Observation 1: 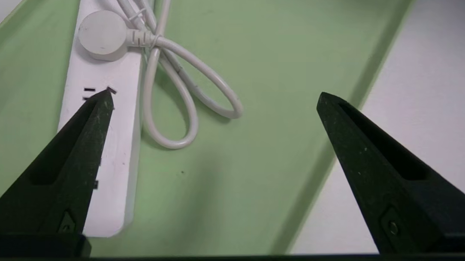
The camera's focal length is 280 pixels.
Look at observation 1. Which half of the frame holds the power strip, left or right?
left
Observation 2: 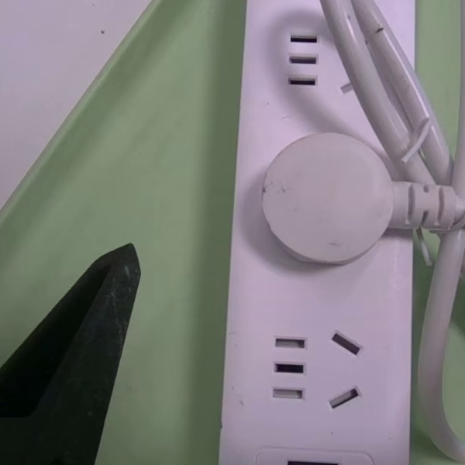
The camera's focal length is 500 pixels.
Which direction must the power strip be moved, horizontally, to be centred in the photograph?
left
